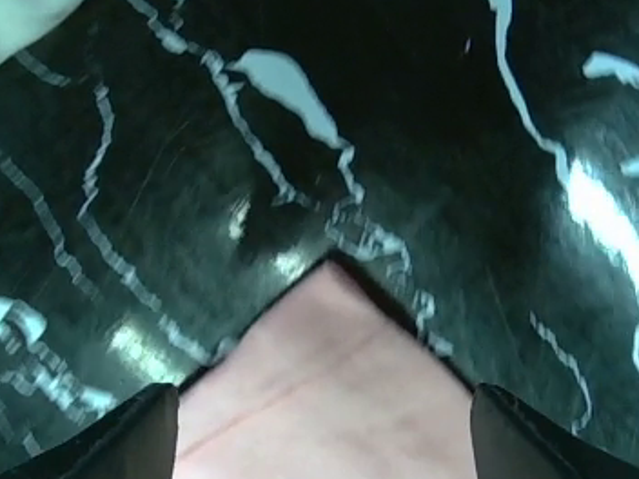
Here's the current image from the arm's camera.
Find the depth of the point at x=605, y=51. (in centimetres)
~14.0cm

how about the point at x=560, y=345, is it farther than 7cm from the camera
Yep

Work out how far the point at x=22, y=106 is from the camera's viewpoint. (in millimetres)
~163mm

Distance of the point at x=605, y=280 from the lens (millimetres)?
~159mm

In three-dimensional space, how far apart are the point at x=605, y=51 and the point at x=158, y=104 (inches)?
~3.6in

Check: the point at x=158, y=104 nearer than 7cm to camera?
Nope

